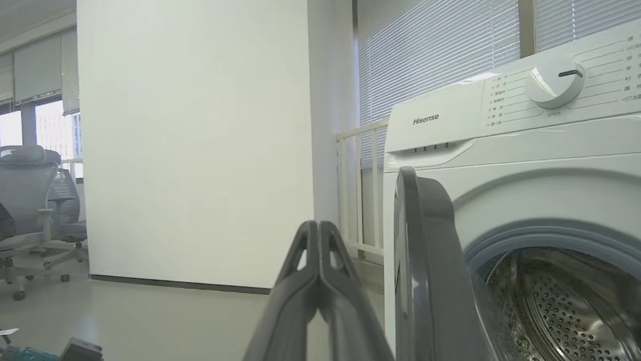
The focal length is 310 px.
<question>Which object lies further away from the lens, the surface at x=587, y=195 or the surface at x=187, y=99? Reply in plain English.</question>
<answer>Of the surface at x=587, y=195 and the surface at x=187, y=99, the one with the larger depth is the surface at x=187, y=99.</answer>
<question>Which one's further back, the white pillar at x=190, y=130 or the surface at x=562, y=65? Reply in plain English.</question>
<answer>Of the white pillar at x=190, y=130 and the surface at x=562, y=65, the camera is farther from the white pillar at x=190, y=130.</answer>
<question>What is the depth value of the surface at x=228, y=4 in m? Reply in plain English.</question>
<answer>The scene depth at the surface at x=228, y=4 is 1.65 metres.</answer>
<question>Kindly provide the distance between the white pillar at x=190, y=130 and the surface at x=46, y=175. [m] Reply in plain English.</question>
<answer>distance from the white pillar at x=190, y=130 to the surface at x=46, y=175 is roughly 1.24 metres</answer>
